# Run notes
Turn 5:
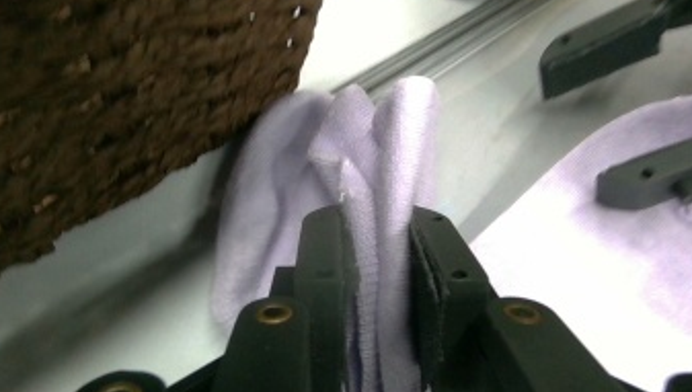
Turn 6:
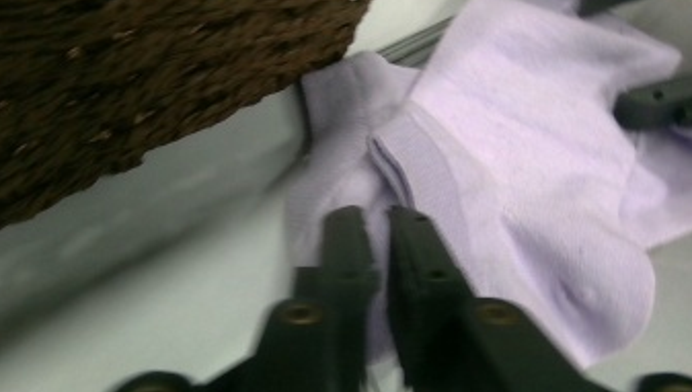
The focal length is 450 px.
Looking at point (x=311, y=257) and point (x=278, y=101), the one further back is point (x=278, y=101).
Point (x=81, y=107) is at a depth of 9.2cm.
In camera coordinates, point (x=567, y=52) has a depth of 17.3cm.
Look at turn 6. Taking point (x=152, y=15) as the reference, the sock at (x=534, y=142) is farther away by 6.3cm.
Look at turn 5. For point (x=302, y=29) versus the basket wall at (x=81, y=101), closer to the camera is the basket wall at (x=81, y=101).
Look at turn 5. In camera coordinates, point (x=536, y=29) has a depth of 20.2cm.
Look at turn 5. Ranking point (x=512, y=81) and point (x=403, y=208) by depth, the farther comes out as point (x=512, y=81).
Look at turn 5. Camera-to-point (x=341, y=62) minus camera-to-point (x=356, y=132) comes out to 5.0cm.
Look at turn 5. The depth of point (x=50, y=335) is 9.9cm.
